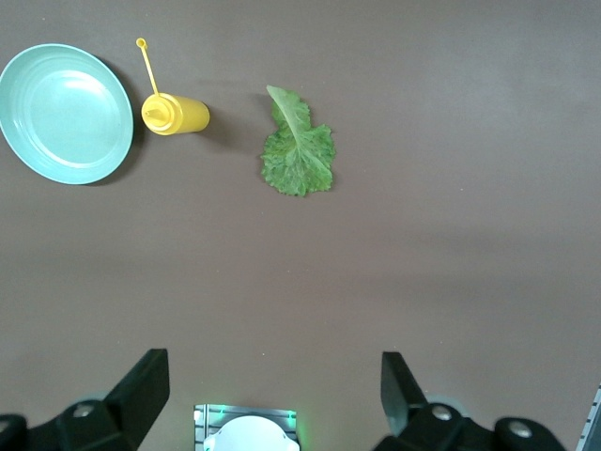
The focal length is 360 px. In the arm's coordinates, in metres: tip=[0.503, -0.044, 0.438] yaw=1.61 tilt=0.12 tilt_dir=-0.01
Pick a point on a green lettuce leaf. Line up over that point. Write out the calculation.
Green lettuce leaf: at (299, 152)
Spot straight below the gripper: (294, 200)
Offset right in the picture ≈ 0.008 m
Offset up in the picture ≈ 0.077 m
Picture right, in the arm's axes = (cos(yaw), sin(yaw)) = (cos(1.61), sin(1.61)) = (-0.039, 0.999)
Picture up, in the arm's axes = (-sin(yaw), cos(yaw)) = (-0.999, -0.039)
Move = offset right × picture right + offset up × picture up = 0.008 × (-0.039, 0.999) + 0.077 × (-0.999, -0.039) = (-0.077, 0.005) m
New position = tip + move = (0.503, -0.044) + (-0.077, 0.005) = (0.426, -0.039) m
Distance to move = √((-0.077)² + 0.005²) = 0.077 m
Lined up already (within 0.02 m)? 0.077 ≥ 0.02, so no
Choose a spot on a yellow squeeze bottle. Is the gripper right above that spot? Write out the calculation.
Yellow squeeze bottle: at (170, 115)
Spot straight below the gripper: (294, 200)
Offset right in the picture ≈ -0.137 m
Offset up in the picture ≈ 0.125 m
Picture right, in the arm's axes = (cos(yaw), sin(yaw)) = (cos(1.61), sin(1.61)) = (-0.039, 0.999)
Picture up, in the arm's axes = (-sin(yaw), cos(yaw)) = (-0.999, -0.039)
Move = offset right × picture right + offset up × picture up = -0.137 × (-0.039, 0.999) + 0.125 × (-0.999, -0.039) = (-0.120, -0.142) m
New position = tip + move = (0.503, -0.044) + (-0.120, -0.142) = (0.383, -0.186) m
Distance to move = √((-0.120)² + (-0.142)²) = 0.186 m
Lined up (within 0.02 m)? 0.186 ≥ 0.02, so no
